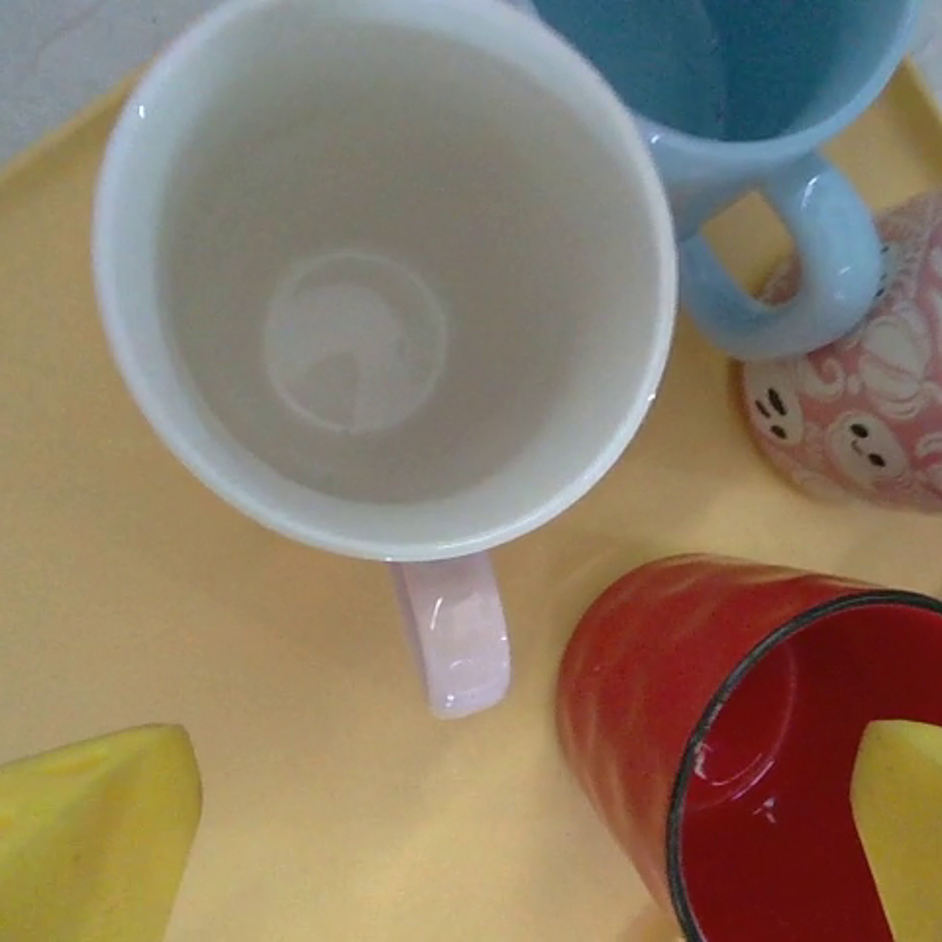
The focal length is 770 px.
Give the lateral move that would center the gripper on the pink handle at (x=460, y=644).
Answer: Left by 0.4 inches
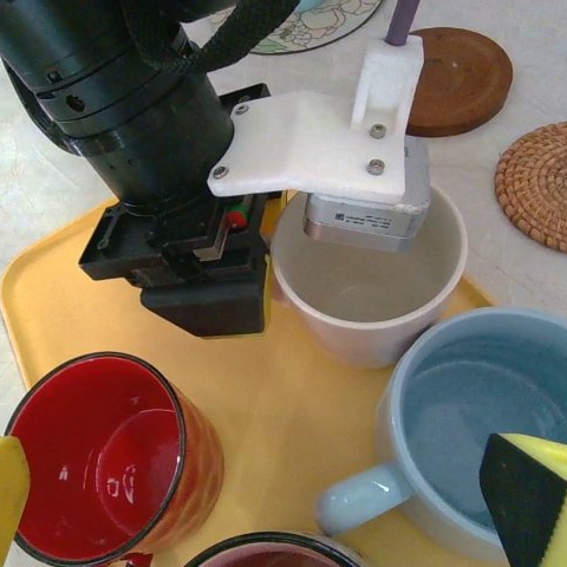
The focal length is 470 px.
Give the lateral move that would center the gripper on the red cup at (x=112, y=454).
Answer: Left by 3.2 inches
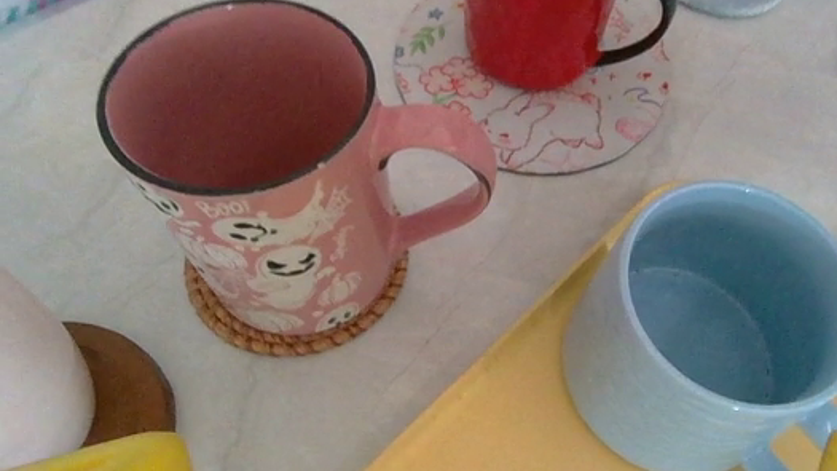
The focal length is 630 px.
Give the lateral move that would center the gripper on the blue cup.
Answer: Right by 4.1 inches
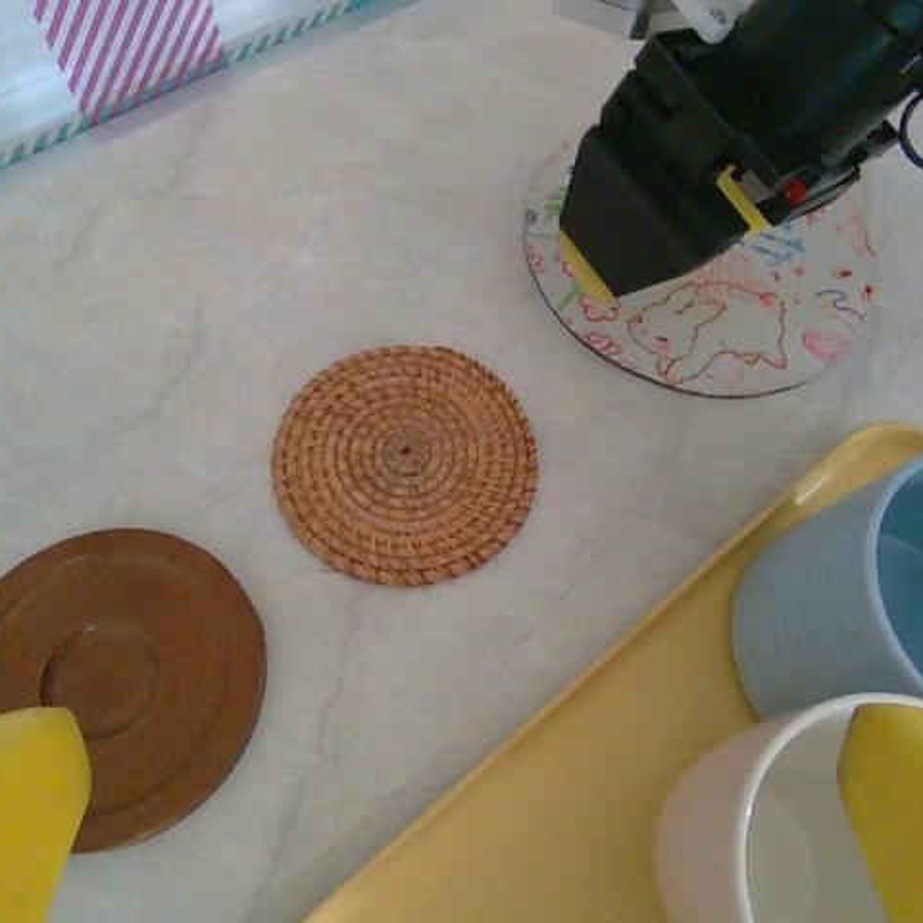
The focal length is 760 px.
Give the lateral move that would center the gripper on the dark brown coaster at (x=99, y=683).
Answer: Left by 4.9 inches
